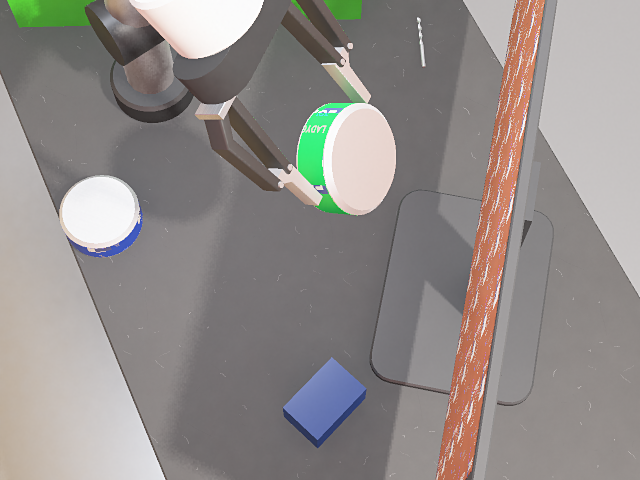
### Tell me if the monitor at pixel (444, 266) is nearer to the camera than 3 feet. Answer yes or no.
no

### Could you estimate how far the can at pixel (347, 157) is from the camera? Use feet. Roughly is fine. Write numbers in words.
three feet

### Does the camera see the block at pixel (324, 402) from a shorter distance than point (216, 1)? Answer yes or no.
no

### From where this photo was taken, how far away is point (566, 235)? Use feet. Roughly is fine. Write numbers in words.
four feet

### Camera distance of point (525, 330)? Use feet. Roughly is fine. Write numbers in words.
four feet

